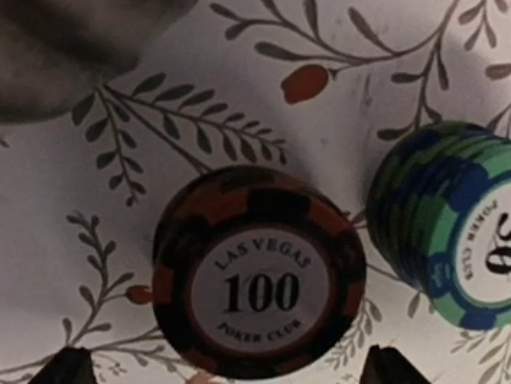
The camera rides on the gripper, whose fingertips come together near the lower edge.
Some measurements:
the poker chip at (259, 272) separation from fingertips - 27 millimetres
